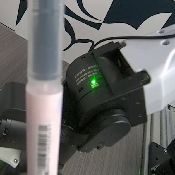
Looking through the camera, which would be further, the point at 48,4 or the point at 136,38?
the point at 136,38

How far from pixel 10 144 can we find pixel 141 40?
0.543 ft

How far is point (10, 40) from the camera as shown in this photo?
0.646 m

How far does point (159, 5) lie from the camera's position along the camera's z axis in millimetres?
609

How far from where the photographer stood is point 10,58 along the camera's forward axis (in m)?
0.578

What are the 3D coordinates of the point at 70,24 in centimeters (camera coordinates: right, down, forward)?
(-6.8, -21.9, 69.3)

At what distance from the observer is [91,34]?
0.695 meters

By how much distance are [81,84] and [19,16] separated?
65.6 centimetres

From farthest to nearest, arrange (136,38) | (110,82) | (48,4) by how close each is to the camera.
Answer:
(136,38) > (110,82) > (48,4)

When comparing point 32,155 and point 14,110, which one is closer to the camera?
point 32,155

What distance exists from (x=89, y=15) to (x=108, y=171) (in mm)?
460

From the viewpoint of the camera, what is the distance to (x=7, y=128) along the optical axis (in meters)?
0.175

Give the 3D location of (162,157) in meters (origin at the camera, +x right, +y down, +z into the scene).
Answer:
(0.180, 0.167, 0.556)

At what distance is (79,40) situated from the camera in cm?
71.6

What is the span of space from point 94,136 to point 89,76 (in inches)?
2.14

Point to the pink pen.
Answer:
(44,121)

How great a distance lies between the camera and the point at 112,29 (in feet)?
2.205

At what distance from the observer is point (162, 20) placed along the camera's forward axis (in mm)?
627
